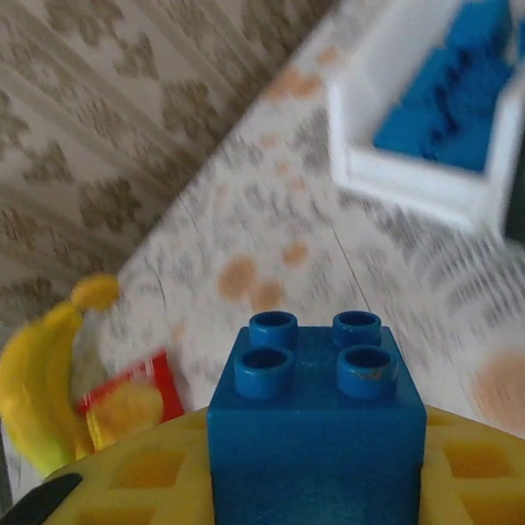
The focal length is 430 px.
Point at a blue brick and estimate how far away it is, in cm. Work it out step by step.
Pixel: (482, 26)
Opposite edges: (451, 27), (511, 27)
Apparent span = 511 - 451 = 60 px
Real span ≈ 4.0 cm
Distance = focal length × real span / apparent span = 430 × 4.0 / 60 = 28.7 cm
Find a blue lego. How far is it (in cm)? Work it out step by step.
Pixel: (317, 421)
Opposite edges: (207, 418), (426, 418)
Apparent span = 426 - 207 = 219 px
Real span ≈ 3.1 cm
Distance = focal length × real span / apparent span = 430 × 3.1 / 219 = 6.1 cm
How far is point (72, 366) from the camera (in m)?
0.400
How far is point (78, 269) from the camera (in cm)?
48.7
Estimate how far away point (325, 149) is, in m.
0.358
